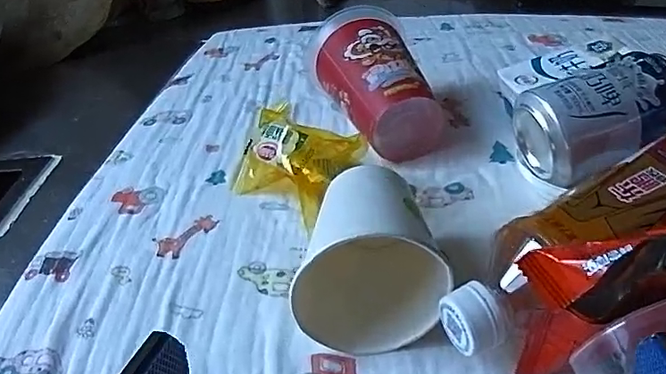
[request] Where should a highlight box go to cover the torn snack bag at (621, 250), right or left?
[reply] right
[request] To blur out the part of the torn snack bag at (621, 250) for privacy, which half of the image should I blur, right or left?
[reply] right
